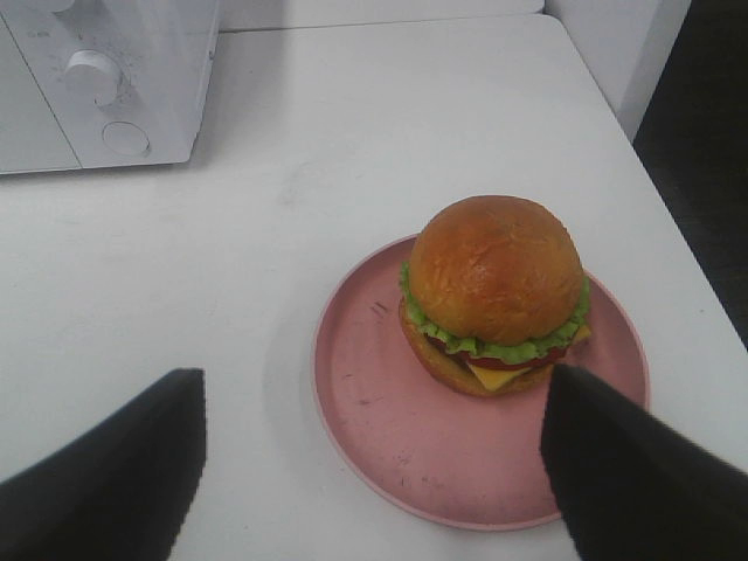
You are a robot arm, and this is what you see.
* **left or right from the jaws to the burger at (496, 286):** right
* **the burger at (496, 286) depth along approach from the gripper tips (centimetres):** 18
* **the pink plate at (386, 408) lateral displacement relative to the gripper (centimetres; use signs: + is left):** -1
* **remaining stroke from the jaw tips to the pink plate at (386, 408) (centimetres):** 20
